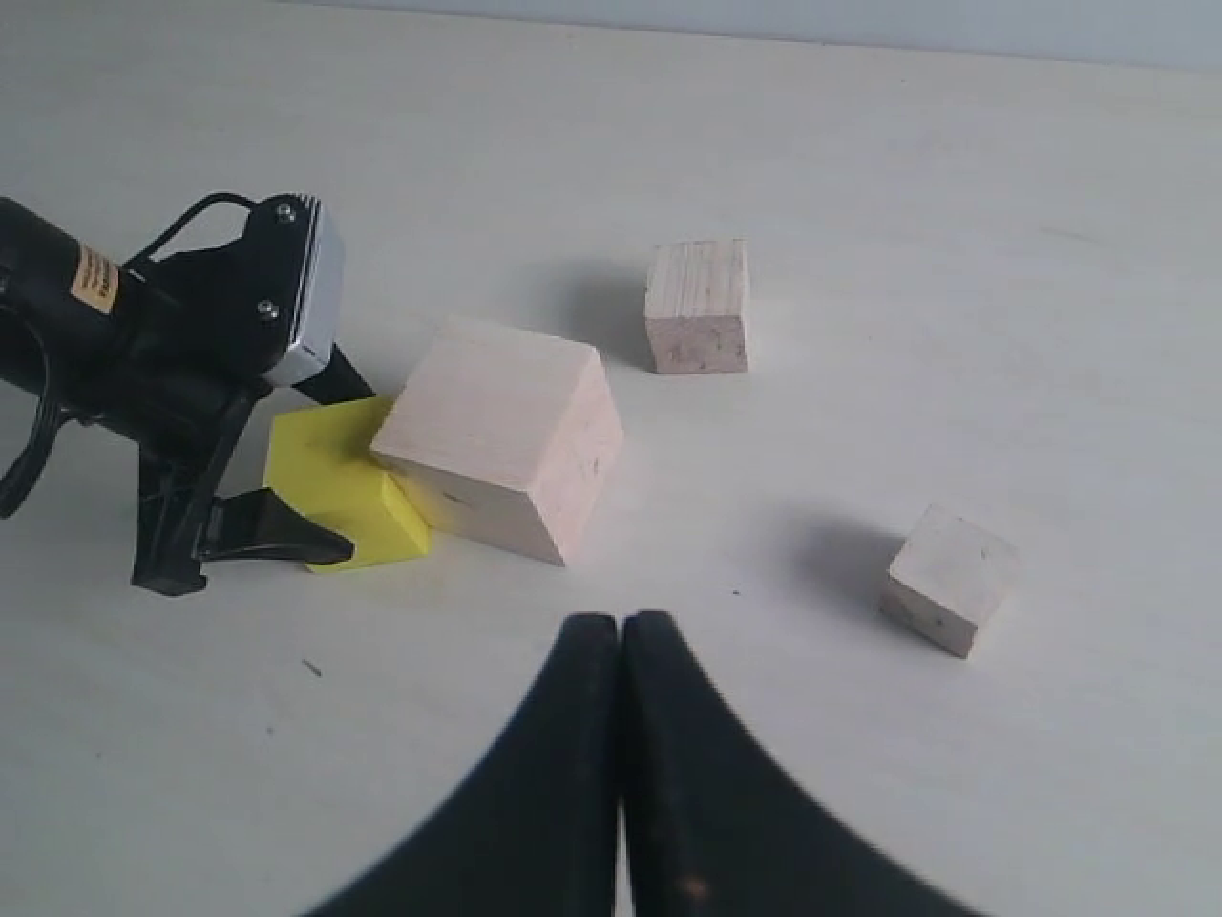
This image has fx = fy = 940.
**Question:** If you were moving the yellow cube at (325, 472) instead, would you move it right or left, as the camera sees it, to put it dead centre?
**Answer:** Right

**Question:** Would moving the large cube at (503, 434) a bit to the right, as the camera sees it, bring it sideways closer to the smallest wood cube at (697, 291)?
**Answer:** Yes

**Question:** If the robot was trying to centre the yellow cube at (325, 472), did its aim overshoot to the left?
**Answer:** No

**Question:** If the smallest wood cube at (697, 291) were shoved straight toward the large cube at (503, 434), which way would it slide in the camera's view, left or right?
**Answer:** Left

